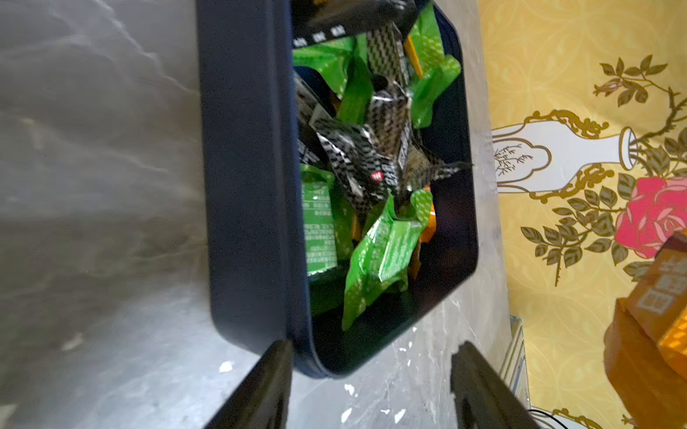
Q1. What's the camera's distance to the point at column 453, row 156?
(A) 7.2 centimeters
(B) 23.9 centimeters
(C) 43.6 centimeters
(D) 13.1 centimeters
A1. B

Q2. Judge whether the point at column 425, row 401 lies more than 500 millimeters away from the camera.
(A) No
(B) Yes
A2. A

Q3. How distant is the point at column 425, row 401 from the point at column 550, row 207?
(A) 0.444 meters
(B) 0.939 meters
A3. A

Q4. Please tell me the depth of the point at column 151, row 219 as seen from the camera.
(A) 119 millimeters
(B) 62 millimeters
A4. A

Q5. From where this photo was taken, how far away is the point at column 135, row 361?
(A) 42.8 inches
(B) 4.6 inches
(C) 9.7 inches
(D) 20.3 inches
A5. B

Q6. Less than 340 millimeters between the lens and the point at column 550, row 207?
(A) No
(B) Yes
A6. A

